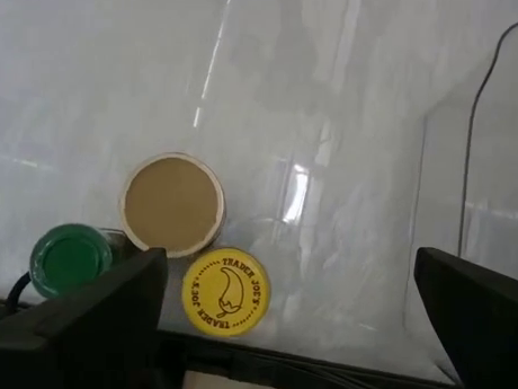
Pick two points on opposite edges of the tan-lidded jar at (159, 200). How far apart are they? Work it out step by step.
Physical size ≈ 5.7 cm
Opposite edges: (124, 190), (223, 219)
Size in the image = √((223 - 124)² + (219 - 190)²) = 103 px
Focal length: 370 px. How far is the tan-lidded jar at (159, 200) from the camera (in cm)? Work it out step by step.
Distance = focal length × physical size / size in the image = 370 × 5.7 / 103 = 20.5 cm
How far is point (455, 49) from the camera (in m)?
0.348
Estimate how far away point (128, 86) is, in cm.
32.3
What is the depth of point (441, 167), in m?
0.334
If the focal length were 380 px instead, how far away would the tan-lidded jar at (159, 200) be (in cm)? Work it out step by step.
Distance = focal length × physical size / size in the image = 380 × 5.7 / 103 = 21.0 cm
